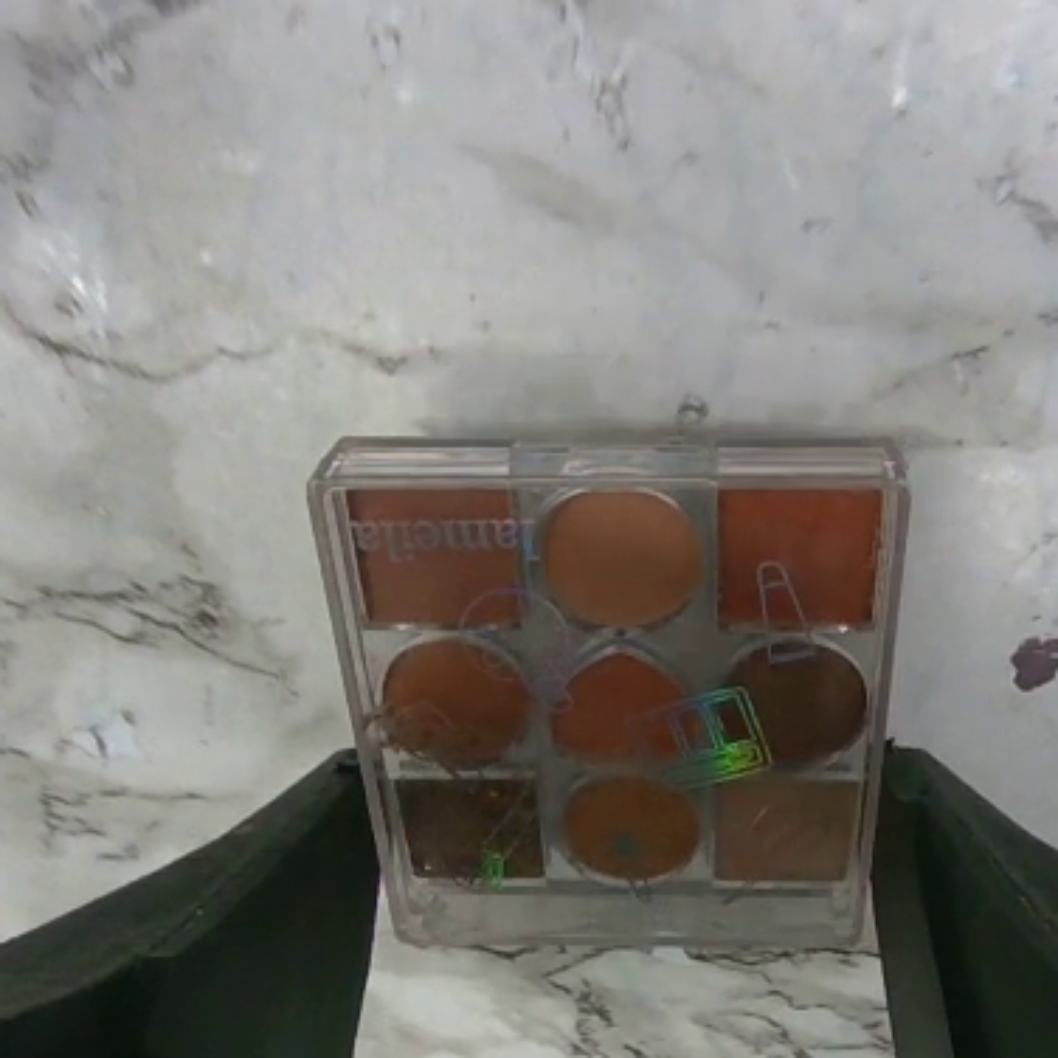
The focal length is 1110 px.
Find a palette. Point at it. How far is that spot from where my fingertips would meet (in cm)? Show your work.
Where the fingertips would meet: pixel (646, 780), depth: about 14.9 cm
Palette: pixel (612, 699), depth: about 13.7 cm
Forward = object depth - fingertip depth = 13.7 - 14.9 = -1.2 cm
Right of the fingertips: about -0.4 cm
Down from the fingertips: about -1.2 cm
Straight-line distance = sqrt(forward^2 + right^2 + down^2) = sqrt((-1.2)^2 + (-0.4)^2 + (-1.2)^2) = 1.7 cm
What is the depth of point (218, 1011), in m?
0.09
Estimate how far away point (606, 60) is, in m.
0.12
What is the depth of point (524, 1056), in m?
0.20
